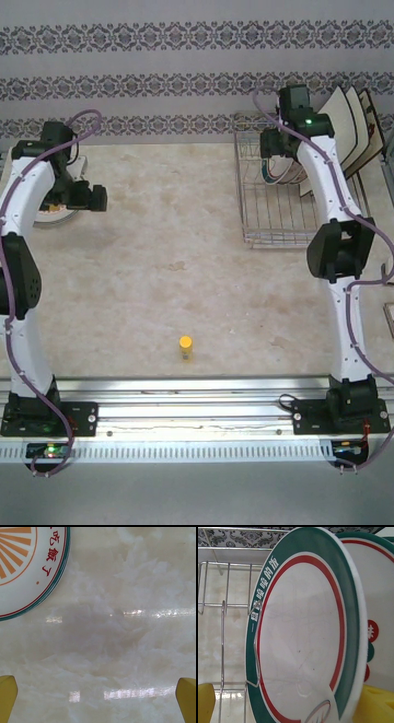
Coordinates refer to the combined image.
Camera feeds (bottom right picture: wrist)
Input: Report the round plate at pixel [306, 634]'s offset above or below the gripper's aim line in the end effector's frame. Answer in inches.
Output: Up 0.5 inches
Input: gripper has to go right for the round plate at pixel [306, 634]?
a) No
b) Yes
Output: b
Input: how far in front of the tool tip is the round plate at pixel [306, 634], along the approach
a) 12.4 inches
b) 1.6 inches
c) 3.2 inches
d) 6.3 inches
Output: b
